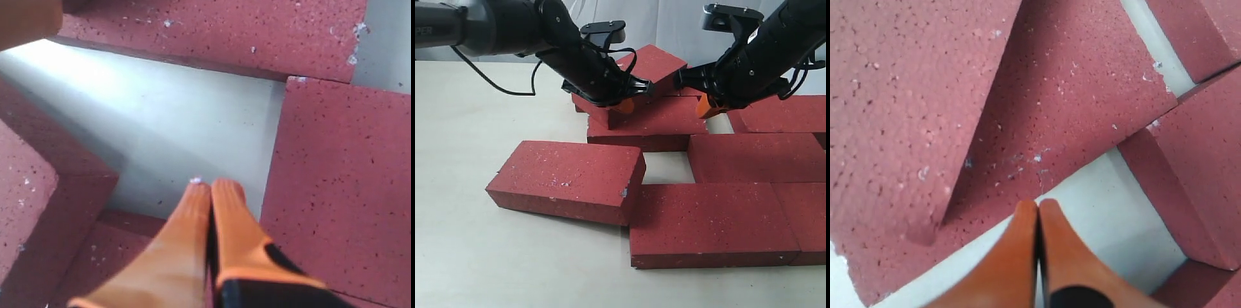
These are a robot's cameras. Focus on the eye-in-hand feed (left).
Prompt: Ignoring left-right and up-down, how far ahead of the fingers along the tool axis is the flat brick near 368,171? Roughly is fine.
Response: ~9 centimeters

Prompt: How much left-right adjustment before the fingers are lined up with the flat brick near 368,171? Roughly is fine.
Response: 9 centimeters right

